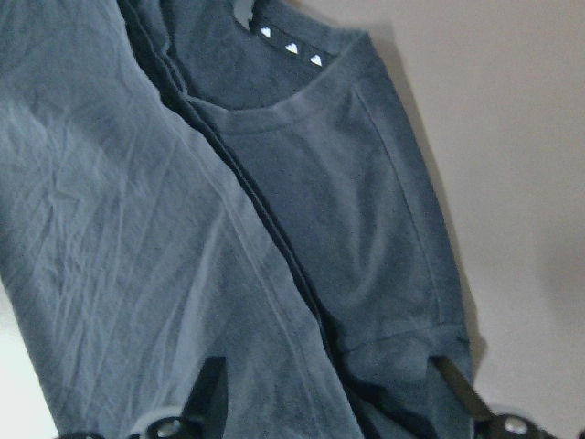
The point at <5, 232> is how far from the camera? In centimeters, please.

37.7

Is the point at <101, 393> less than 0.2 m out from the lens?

No.

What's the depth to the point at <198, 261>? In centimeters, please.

28.9

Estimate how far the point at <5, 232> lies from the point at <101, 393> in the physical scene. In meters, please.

0.170

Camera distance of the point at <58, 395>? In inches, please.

14.2

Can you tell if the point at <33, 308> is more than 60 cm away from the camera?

No.

